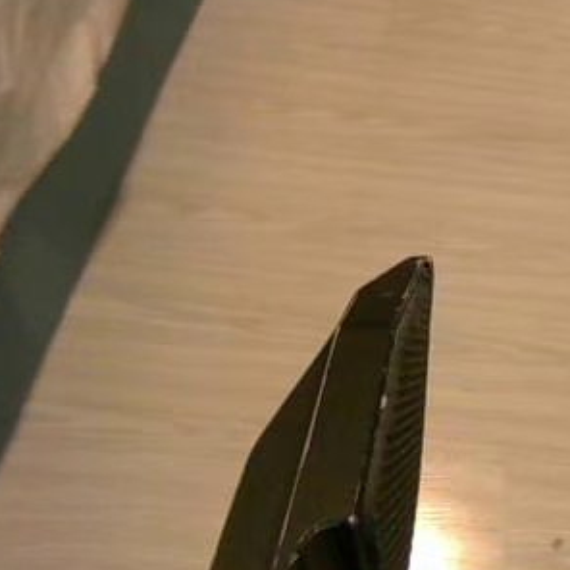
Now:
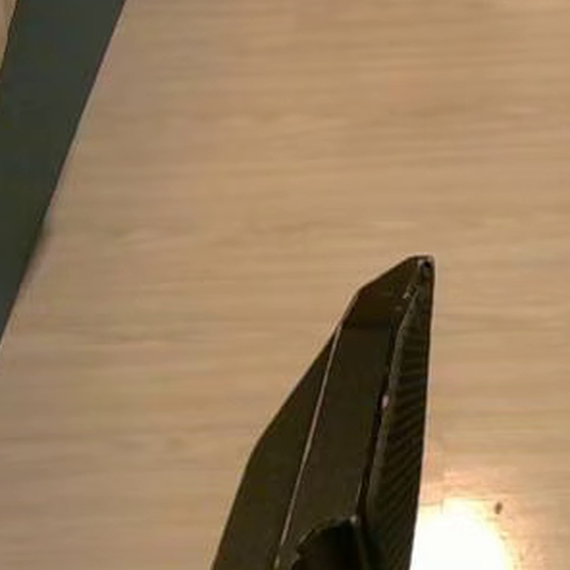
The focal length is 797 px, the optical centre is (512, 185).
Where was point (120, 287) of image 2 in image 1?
[192, 264]
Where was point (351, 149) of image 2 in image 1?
[430, 161]
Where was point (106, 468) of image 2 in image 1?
[165, 446]
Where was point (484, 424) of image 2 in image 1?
[543, 458]
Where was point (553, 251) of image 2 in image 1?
out of view
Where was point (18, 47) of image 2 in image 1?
[129, 7]
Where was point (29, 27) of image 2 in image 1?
out of view
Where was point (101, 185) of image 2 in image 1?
[179, 156]
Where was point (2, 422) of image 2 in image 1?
[64, 383]
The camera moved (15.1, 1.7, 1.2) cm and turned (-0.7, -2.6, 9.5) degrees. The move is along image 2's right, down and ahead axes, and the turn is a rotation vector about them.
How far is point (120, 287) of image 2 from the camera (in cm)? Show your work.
Match in image 1: (192, 264)
Lens distortion: small
Corrected for the turn = (192, 264) rotated by (0.7, 2.6, -9.5) degrees = (250, 301)
Disparity in x = 250 - 120 = 130 px
Pixels from centre = 250 - 512 = -262 px
Depth = (focal length · move right - pixels from centre · move ahead) / disparity = (797 · 15.1 - (-262) · 1.2) / 130 = (12034.7 - (-314.4)) / 130 = 12349.1 / 130 = 95.0 cm
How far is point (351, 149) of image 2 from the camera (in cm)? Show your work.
Match in image 1: (430, 161)
Lens distortion: small
Corrected for the turn = (430, 161) rotated by (0.7, 2.6, -9.5) degrees = (463, 162)
Disparity in x = 463 - 351 = 112 px
Pixels from centre = 463 - 512 = -49 px
Depth = (focal length · move right - pixels from centre · move ahead) / disparity = (797 · 15.1 - (-49) · 1.2) / 112 = (12034.7 - (-58.8)) / 112 = 12093.5 / 112 = 108.0 cm
